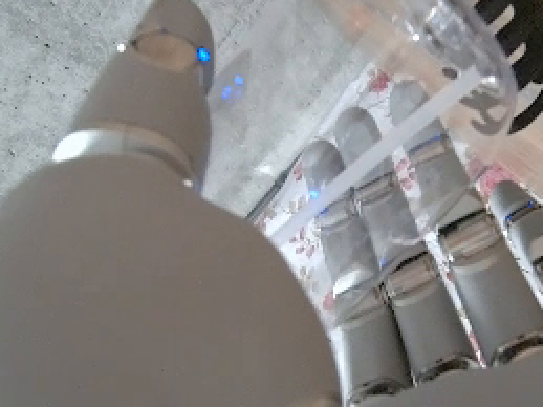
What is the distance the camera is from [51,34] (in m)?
0.745

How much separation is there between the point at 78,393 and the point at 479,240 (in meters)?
0.096

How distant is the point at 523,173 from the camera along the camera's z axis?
0.476 metres

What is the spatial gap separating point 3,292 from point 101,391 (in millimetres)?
15

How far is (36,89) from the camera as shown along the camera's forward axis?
77.3 cm

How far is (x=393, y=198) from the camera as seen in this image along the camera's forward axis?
11.9 cm

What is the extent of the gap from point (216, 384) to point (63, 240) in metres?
0.024

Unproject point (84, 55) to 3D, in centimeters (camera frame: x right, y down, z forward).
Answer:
(-25.2, -18.7, 76.8)

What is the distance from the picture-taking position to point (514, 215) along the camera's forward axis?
0.396 feet

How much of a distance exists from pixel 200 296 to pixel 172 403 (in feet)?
0.040

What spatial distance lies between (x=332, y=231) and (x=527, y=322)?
0.053 meters

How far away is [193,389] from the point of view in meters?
0.051

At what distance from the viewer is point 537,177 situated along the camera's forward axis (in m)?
0.421

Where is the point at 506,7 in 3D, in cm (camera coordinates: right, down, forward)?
(7.8, -6.0, 14.8)

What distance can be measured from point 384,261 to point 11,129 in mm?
779

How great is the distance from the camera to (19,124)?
78.9cm

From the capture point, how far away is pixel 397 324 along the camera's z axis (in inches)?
4.43

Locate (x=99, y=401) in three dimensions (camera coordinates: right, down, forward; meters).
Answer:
(-0.017, 0.018, 0.050)
